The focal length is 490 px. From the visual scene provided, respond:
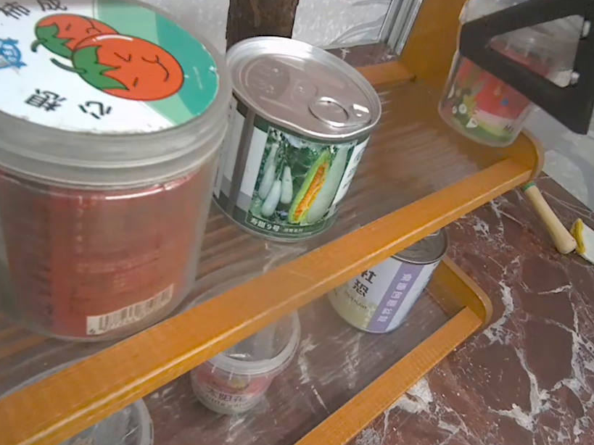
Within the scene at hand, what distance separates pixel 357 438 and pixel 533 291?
11.10 inches

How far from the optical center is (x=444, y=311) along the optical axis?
0.455 metres

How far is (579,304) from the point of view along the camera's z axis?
0.523 meters

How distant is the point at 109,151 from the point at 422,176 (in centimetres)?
23.0

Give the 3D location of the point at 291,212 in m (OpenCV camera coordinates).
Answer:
(-0.002, -0.004, 0.233)

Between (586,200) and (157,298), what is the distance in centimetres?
75.7

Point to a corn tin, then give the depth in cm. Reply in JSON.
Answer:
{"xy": [292, 146], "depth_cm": 20.9}

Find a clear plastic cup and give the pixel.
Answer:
(491, 107)

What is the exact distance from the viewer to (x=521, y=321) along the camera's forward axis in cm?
47.9

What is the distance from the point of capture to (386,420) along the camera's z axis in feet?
1.197

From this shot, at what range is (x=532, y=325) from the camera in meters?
0.478

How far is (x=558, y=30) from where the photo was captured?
251 mm

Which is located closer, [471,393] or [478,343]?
[471,393]

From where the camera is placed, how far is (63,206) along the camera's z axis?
0.141 m

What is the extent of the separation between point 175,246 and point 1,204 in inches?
2.06

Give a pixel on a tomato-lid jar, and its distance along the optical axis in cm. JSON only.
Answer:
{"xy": [77, 168], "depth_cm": 13.2}

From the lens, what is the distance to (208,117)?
15.0cm

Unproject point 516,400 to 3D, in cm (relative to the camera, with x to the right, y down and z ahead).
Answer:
(19.3, 14.6, 40.9)

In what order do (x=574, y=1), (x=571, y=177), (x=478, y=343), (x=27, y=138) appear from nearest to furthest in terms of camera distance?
(x=27, y=138), (x=574, y=1), (x=478, y=343), (x=571, y=177)

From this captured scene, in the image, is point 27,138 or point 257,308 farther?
point 257,308
